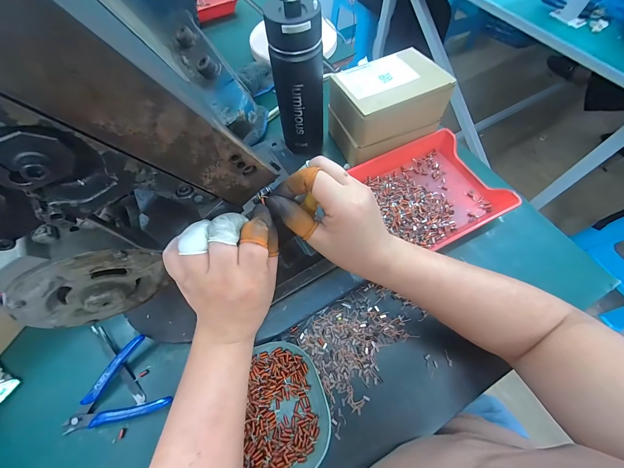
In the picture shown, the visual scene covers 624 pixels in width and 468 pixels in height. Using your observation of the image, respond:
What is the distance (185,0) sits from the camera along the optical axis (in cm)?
22.8

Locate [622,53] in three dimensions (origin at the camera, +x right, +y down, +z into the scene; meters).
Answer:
(0.673, -0.393, 0.589)

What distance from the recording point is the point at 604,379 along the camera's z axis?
206 millimetres

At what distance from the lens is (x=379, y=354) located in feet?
1.114

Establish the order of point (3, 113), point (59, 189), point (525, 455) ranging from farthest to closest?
point (525, 455)
point (59, 189)
point (3, 113)

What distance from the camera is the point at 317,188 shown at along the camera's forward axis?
22.0 cm

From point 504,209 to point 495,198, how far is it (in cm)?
2.0

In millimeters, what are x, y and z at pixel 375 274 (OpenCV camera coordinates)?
(61, 39, 262)

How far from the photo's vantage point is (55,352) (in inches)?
13.91

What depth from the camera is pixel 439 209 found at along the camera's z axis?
1.380 feet

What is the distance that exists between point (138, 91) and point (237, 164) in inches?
2.80

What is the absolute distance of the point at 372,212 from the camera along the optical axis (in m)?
0.237

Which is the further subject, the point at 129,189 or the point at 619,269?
the point at 619,269

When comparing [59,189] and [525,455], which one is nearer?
[59,189]

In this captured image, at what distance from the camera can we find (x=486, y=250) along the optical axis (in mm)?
404

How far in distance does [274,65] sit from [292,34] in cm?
6.0

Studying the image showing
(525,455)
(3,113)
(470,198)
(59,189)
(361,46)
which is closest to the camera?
(3,113)

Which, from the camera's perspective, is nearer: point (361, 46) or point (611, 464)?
point (611, 464)

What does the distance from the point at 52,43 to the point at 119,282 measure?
0.234 meters

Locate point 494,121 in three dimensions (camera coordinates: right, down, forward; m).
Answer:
(1.107, -0.681, 1.646)

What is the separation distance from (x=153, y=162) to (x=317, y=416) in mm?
308

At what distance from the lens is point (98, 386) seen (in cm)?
32.2

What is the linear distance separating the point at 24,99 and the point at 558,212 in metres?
1.817
